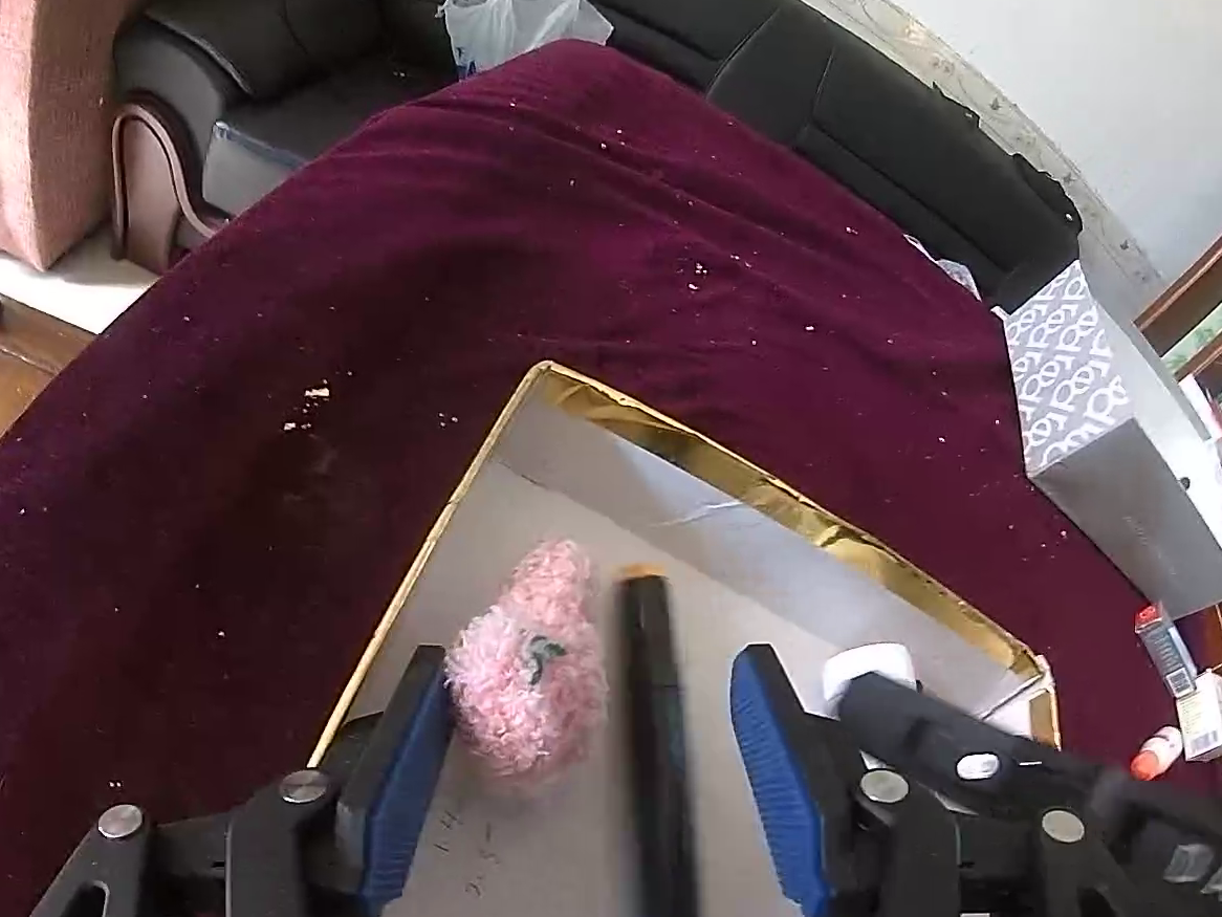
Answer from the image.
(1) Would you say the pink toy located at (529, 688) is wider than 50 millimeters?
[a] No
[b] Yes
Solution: a
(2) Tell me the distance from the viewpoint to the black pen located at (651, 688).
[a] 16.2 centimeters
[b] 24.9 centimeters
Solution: a
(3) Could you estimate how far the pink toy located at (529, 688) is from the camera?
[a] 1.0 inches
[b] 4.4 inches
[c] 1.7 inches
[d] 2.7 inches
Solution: b
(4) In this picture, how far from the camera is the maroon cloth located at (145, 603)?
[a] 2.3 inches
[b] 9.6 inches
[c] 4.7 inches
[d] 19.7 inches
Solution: c
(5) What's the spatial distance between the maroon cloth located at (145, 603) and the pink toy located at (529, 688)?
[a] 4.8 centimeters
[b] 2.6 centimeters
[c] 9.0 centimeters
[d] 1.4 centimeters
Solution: c
